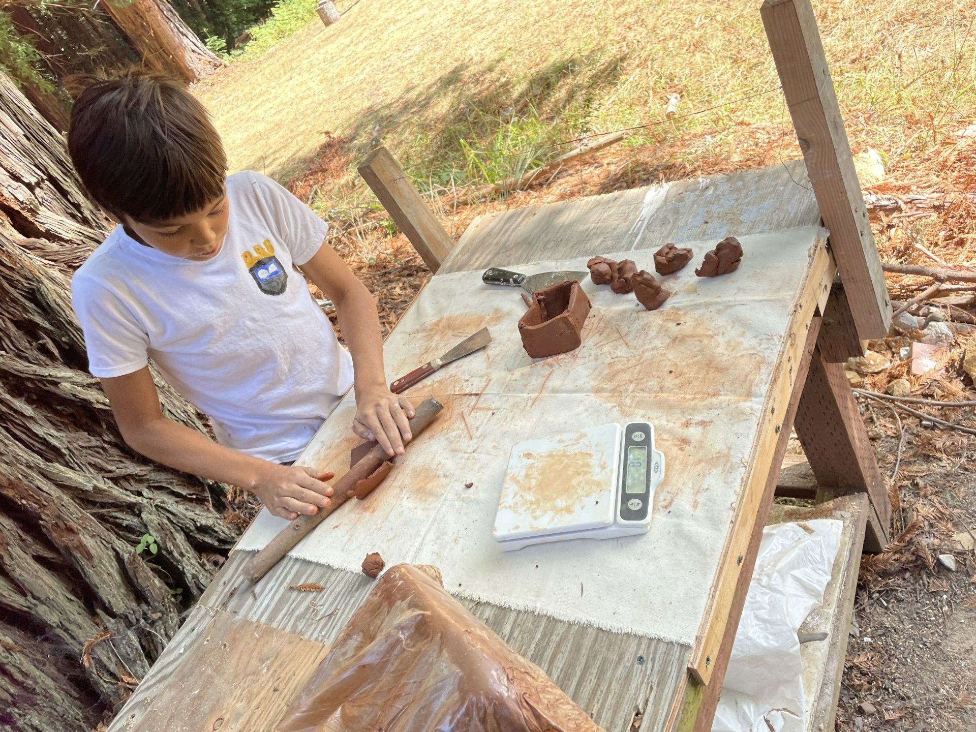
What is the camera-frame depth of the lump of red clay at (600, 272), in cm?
180.3
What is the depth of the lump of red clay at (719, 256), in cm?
163.8
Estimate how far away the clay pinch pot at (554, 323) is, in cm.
167.1
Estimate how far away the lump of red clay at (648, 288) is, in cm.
165.8
